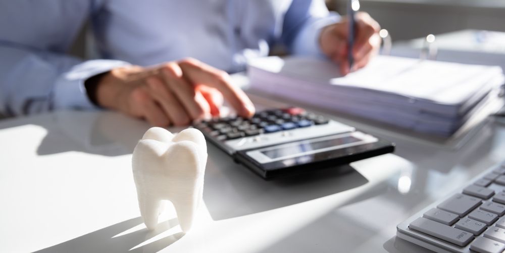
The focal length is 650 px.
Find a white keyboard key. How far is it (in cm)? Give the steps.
Pixel: (442, 231)
Edge pixels: (411, 222), (470, 240)
Apparent span = √((470 − 411)² + (240 − 222)²) = 62 px
True span ≈ 2.9 cm
Depth = focal length × true span ÷ apparent span = 650 × 2.9 ÷ 62 = 30.4 cm
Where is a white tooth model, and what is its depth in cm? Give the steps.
Pixel: (169, 174)
Edge pixels: (154, 228), (173, 134)
Apparent span = √((173 − 154)² + (228 − 134)²) = 96 px
True span ≈ 4.4 cm
Depth = focal length × true span ÷ apparent span = 650 × 4.4 ÷ 96 = 29.8 cm
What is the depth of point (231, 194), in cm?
35.4
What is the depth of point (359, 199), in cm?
35.1
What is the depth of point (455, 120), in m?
0.445
